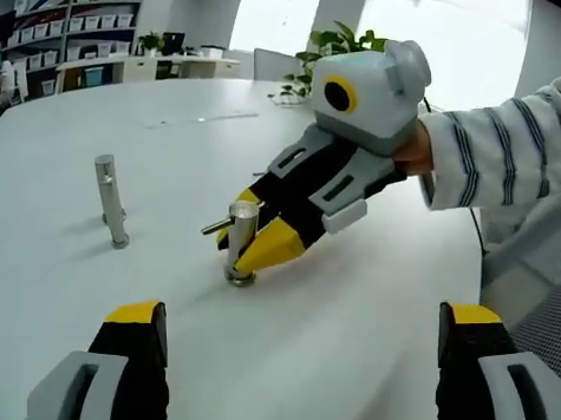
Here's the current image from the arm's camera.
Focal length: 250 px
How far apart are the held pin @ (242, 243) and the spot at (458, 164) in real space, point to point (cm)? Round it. 19 cm.
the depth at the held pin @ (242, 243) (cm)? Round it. 17 cm.
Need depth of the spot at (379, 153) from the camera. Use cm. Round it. 17 cm.
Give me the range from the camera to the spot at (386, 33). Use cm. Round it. 202 cm.
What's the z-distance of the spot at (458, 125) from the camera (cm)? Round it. 18 cm.
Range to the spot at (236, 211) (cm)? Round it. 16 cm.
